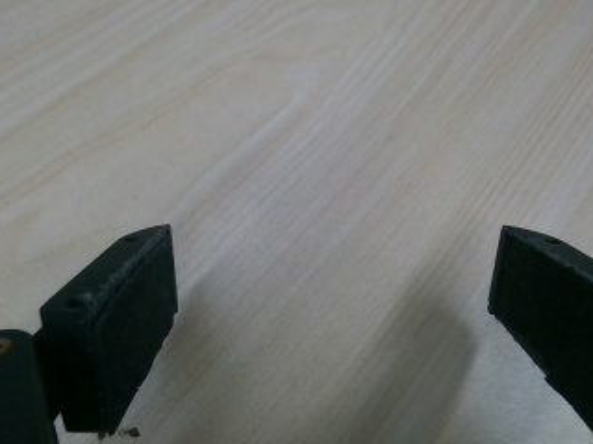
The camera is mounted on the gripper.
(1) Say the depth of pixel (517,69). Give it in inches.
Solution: roughly 6.0 in
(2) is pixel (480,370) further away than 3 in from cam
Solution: yes
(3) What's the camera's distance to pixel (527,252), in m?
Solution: roughly 0.082 m
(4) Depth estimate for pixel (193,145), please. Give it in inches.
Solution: roughly 5.2 in
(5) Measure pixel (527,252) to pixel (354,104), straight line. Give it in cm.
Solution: roughly 8.1 cm
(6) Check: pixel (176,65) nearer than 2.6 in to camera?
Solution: no
